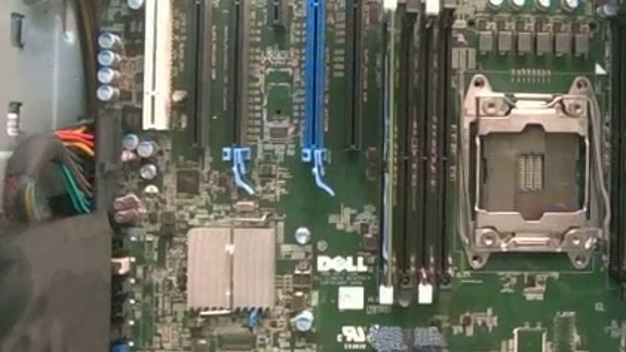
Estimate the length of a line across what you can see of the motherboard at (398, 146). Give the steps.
True size: about 26.2 cm
Endpoints: (123, 145), (612, 147)
Size in the image = sqrt((612 - 123)^2 + (147 - 145)^2) = 489 px
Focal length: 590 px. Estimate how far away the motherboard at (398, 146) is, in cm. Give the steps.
Depth = focal length * true size / size in the image = 590 * 26.2 / 489 = 31.6 cm
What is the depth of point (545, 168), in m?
0.315
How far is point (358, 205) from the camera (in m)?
0.315
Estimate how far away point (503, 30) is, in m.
0.318
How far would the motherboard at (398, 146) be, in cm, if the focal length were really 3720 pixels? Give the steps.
Depth = focal length * true size / size in the image = 3720 * 26.2 / 489 = 199.3 cm
